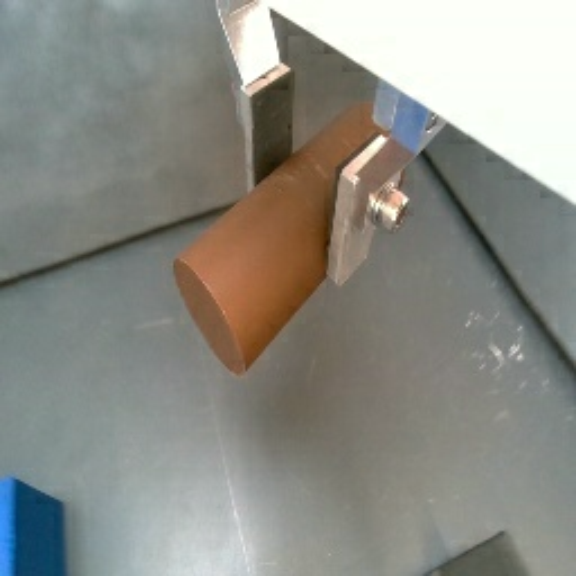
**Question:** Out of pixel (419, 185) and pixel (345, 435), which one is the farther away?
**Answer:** pixel (419, 185)

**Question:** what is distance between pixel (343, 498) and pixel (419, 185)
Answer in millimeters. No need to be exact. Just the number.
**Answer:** 234

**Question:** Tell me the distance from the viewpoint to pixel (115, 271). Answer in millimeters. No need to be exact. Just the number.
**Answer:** 294

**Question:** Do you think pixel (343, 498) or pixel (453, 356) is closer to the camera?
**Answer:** pixel (343, 498)

